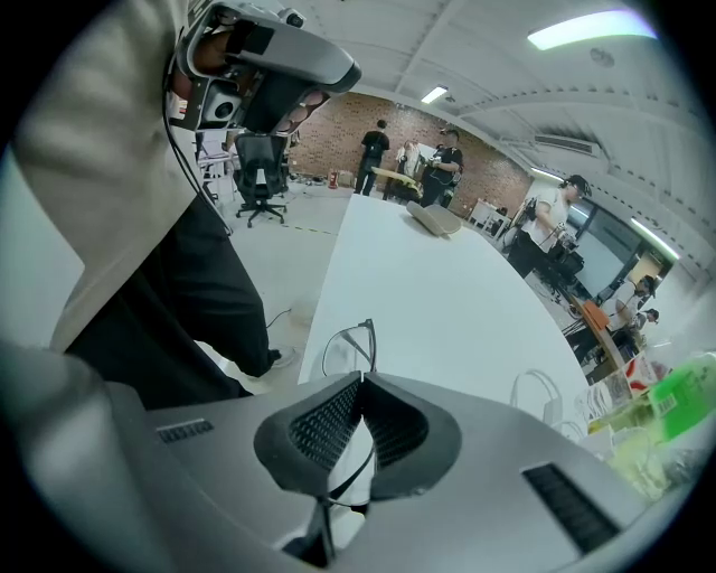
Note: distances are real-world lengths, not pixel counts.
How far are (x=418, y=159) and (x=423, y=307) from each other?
462.3 centimetres

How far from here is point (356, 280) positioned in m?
0.241

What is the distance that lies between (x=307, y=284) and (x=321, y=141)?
13.980 ft

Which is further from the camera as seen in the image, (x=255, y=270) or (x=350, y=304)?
(x=255, y=270)

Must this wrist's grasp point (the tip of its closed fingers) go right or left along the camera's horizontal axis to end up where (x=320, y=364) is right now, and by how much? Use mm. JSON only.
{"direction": "left", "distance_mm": 30}

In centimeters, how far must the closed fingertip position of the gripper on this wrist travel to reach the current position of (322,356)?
5.4

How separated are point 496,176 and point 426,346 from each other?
19.288ft

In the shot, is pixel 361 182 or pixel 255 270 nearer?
pixel 255 270

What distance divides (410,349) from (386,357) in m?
0.031

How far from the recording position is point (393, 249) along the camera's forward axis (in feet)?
1.107

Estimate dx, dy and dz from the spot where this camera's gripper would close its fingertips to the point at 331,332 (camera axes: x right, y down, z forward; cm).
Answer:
(-2.3, -0.9, 6.6)

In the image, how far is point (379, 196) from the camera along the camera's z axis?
3.514 m

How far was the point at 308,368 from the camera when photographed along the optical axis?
0.140 m

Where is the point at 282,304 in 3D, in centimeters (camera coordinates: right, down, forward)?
(-52.4, 9.5, 108.0)

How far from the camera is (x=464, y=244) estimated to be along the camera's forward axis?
485 mm

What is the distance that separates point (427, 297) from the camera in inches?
9.90

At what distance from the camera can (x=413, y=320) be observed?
211mm

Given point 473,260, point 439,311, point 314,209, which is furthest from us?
point 314,209

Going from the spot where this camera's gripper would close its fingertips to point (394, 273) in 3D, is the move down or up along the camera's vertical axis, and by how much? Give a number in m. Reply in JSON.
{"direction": "up", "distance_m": 0.081}

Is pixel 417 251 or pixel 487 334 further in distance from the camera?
pixel 417 251

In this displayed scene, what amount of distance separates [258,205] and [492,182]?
18.436 ft

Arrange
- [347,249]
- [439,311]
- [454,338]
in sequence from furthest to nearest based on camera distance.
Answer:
[347,249] > [439,311] > [454,338]

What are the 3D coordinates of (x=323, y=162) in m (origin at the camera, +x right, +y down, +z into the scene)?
(-0.939, -3.265, 3.696)

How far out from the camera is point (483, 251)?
501 mm

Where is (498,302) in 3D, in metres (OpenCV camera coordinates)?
(0.282, 0.024, 0.294)

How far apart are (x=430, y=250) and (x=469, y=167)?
17.050ft

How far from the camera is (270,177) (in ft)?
4.757
